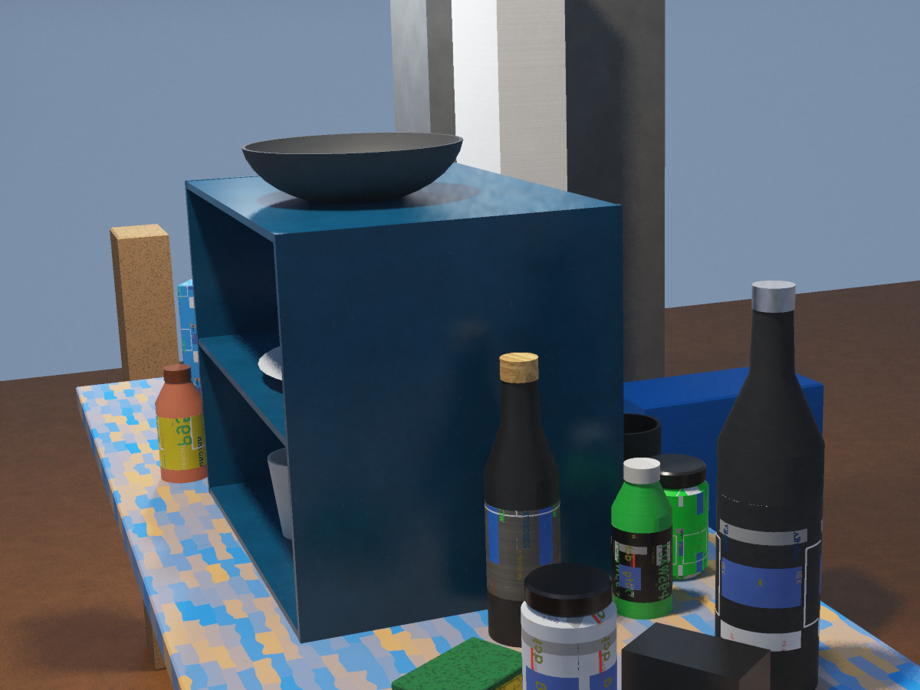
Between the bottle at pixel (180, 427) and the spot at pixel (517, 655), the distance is 0.6 m.
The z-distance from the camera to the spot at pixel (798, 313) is 6.3 m.
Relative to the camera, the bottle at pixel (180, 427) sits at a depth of 1.5 m.
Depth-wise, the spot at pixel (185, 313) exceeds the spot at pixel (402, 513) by 0.4 m.
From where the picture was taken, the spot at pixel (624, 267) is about 3.0 m away.
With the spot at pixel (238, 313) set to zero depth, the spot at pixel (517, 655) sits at -0.5 m.
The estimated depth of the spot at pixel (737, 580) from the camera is 1.0 m.
